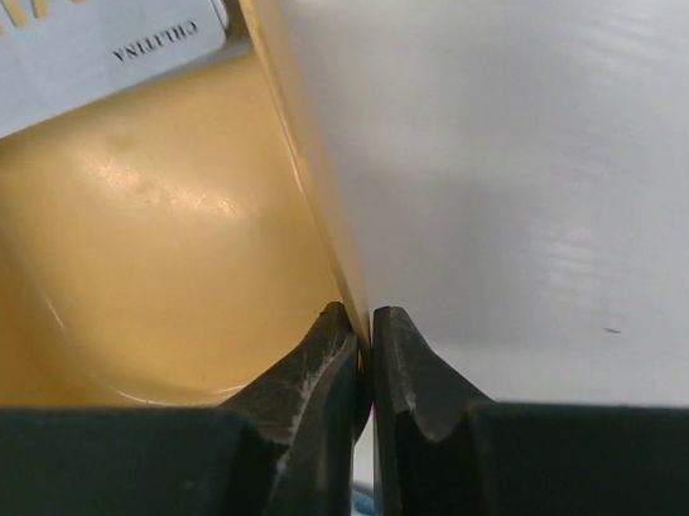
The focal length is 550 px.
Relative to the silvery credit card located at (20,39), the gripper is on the right.
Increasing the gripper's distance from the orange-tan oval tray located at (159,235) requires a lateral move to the right.
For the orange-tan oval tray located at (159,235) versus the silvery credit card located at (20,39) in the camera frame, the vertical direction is down.
